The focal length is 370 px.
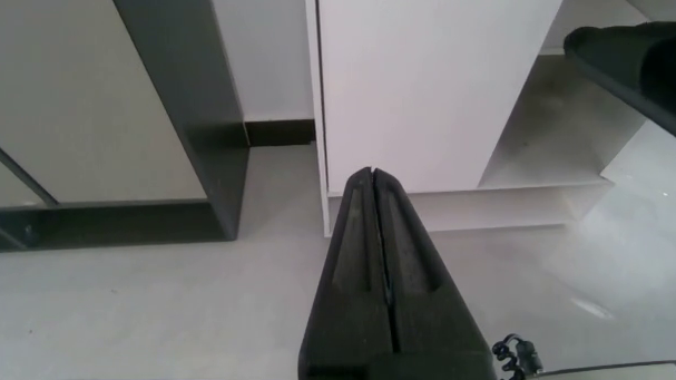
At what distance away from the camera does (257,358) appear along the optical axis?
54.8cm

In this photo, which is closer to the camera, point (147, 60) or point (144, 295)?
point (147, 60)

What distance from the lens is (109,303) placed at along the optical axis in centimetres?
60.3

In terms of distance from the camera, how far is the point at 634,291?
0.607 metres

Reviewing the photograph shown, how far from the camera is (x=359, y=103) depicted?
0.441 m

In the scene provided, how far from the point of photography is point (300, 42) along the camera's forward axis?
2.119 feet

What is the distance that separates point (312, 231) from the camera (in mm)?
686

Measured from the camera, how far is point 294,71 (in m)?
0.687

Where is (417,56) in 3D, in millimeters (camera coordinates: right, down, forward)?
(86, -145, 396)

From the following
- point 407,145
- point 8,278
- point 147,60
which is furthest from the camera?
point 8,278

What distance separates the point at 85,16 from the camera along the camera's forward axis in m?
0.350

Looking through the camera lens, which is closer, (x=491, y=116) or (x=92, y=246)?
(x=491, y=116)

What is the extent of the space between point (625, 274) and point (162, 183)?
78.1cm

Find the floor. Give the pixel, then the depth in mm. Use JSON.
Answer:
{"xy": [155, 314], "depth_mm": 592}

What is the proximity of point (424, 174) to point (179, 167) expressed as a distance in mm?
350

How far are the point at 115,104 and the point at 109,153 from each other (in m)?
0.087

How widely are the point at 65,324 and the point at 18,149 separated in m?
0.292

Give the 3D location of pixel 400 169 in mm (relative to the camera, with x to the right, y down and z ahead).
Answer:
(91, -29, 530)
